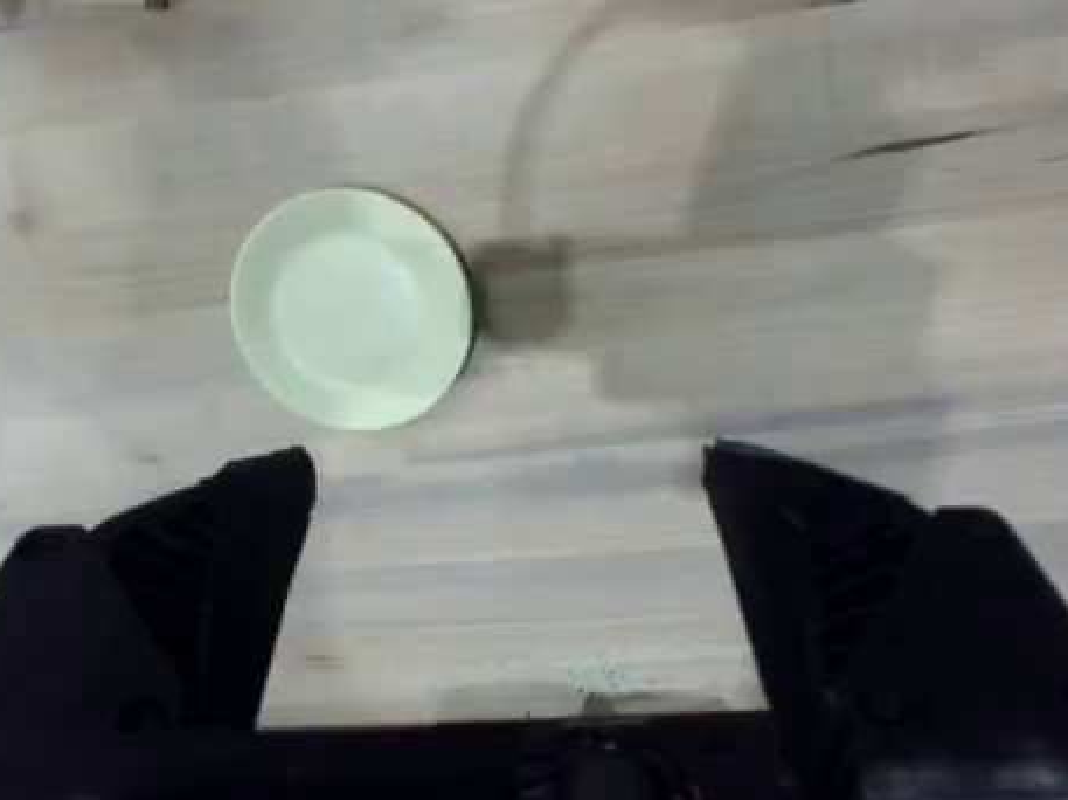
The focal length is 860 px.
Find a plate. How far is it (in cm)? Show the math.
Pixel: (349, 302)
Endpoints: (351, 190), (351, 429)
Apparent span = 429 - 190 = 239 px
Physical span ≈ 11.2 cm
Depth = focal length * physical span / apparent span = 860 * 11.2 / 239 = 40.3 cm
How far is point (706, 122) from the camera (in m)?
0.36
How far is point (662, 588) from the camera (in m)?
0.43
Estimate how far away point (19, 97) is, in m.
0.39
